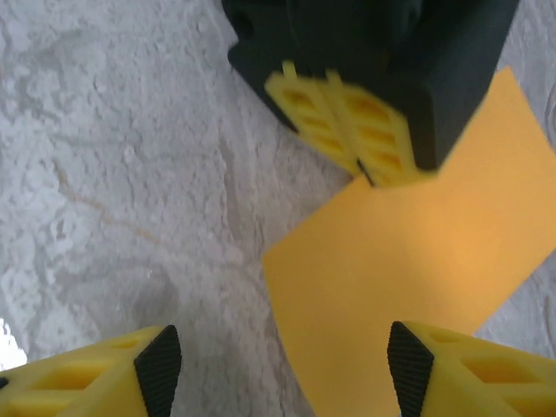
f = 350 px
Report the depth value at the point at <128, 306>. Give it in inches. 4.7
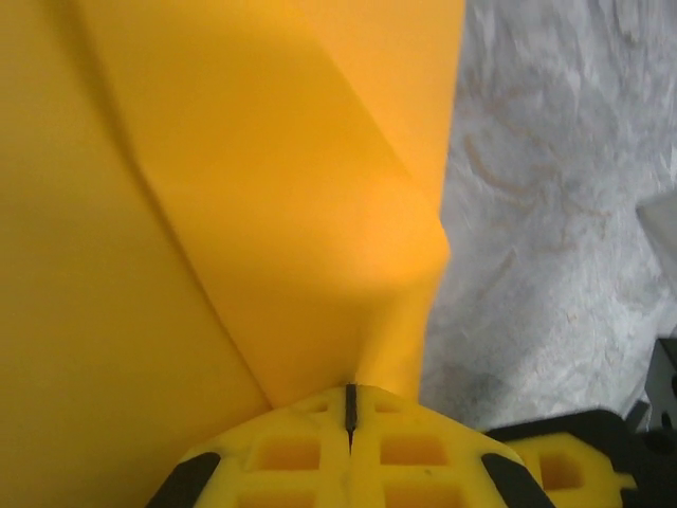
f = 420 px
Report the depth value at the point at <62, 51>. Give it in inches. 1.9
